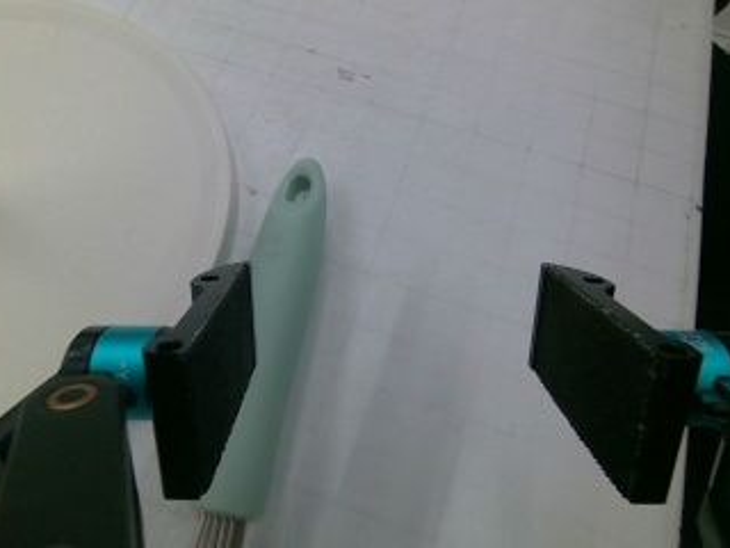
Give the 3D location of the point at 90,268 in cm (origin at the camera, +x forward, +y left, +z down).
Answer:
(17.0, 9.7, -0.2)

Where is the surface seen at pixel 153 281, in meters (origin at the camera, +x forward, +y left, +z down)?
(0.169, 0.074, 0.003)

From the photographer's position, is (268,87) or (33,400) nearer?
(33,400)

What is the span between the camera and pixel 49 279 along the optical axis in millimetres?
167

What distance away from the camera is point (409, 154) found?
0.695ft

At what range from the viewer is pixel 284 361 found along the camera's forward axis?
0.159 metres

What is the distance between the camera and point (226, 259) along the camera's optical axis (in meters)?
0.183

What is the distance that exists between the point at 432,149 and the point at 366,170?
0.031 metres

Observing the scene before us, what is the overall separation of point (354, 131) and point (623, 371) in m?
0.163

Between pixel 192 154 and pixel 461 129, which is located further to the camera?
pixel 461 129

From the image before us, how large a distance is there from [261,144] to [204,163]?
0.029 meters

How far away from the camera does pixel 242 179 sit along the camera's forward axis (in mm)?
200

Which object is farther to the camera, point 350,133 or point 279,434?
point 350,133

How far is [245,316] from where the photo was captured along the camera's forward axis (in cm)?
10.1

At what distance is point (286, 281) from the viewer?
16.9cm

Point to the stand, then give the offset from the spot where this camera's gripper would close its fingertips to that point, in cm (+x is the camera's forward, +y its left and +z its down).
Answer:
(35, 229), offset (6.0, 12.6, -2.3)

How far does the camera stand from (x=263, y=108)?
215 mm
